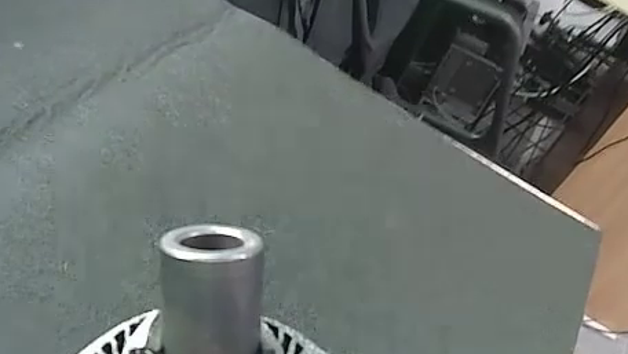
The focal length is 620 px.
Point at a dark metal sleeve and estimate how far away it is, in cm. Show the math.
Position in the image: (211, 263)
Edges: (161, 329), (259, 329)
Apparent size = 259 - 161 = 98 px
Real size: about 1.9 cm
Depth = focal length * real size / apparent size = 620 * 1.9 / 98 = 12.0 cm
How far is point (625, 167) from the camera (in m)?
1.023
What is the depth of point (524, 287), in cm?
36.1
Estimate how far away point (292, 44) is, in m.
0.484
